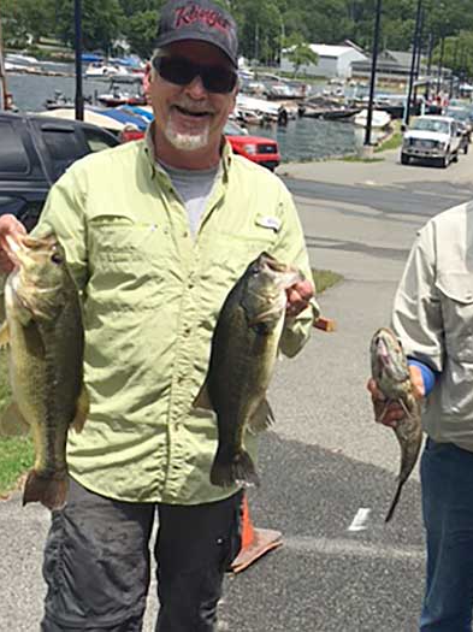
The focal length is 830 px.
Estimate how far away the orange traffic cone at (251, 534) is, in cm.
412.9
